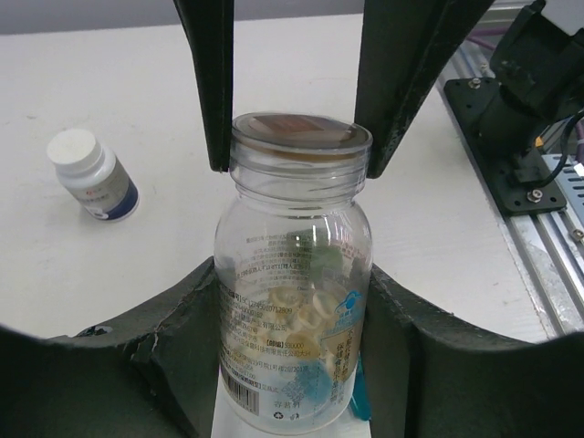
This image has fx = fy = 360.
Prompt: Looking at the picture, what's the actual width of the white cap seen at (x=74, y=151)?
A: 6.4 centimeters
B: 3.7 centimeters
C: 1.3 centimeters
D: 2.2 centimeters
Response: B

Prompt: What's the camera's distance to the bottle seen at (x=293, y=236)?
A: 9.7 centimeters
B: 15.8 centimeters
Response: A

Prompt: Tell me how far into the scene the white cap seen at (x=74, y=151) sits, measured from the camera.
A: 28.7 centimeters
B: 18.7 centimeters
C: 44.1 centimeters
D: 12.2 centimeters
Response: A

